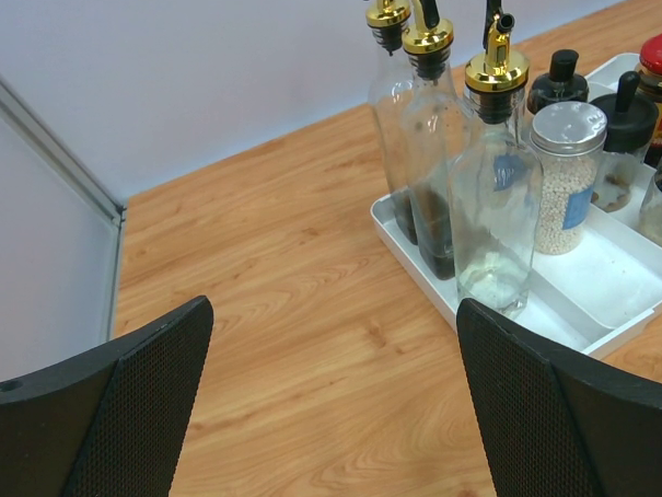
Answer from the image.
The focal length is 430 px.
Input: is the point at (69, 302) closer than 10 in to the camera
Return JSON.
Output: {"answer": false}
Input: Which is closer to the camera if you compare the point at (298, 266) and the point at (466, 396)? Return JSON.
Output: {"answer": "point at (466, 396)"}
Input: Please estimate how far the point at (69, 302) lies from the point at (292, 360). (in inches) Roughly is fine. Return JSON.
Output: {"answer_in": 14}
